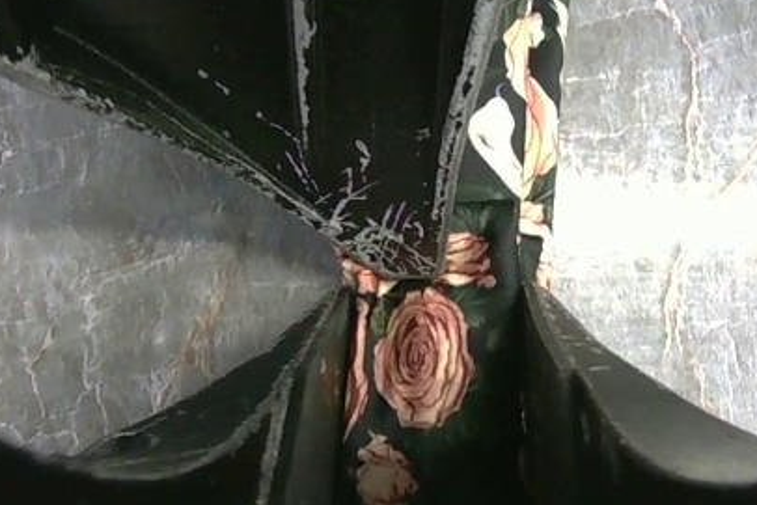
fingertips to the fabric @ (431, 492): 3.6 centimeters.
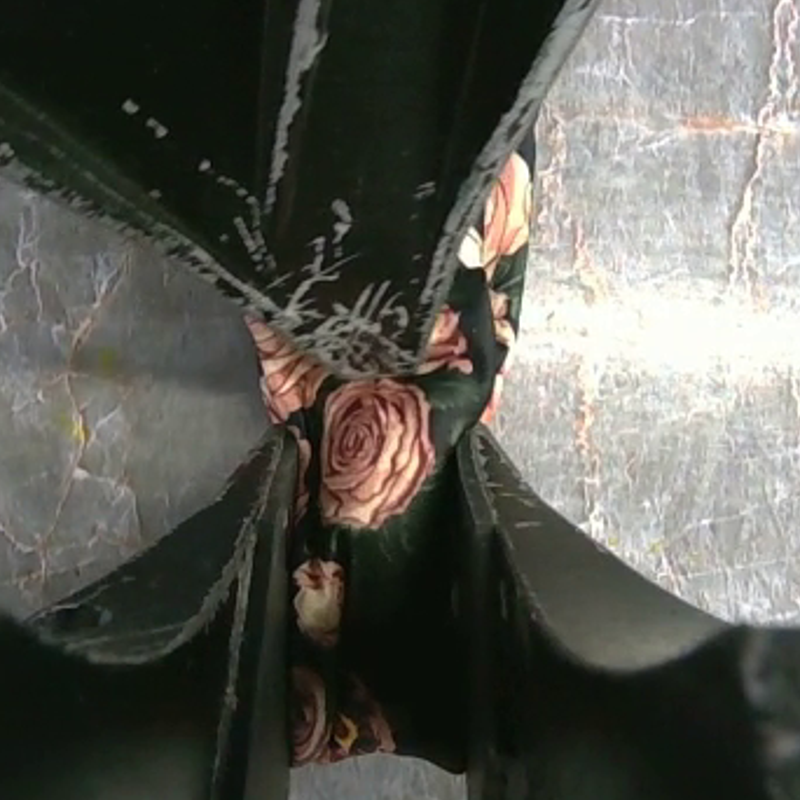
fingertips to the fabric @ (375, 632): 3.4 centimeters.
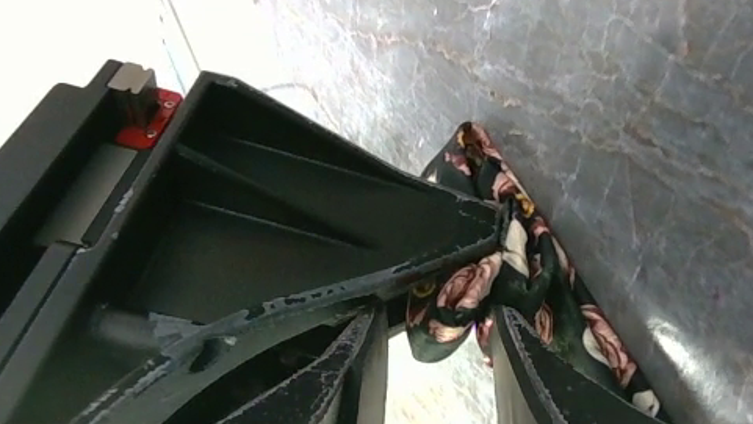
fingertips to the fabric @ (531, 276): 2.5 centimeters.
